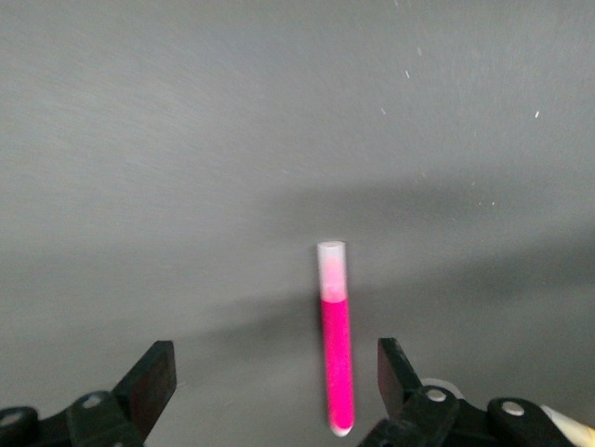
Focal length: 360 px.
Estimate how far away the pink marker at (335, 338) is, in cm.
23.5
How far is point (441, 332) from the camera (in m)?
0.247
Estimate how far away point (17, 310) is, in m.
0.229
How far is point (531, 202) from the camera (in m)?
0.232
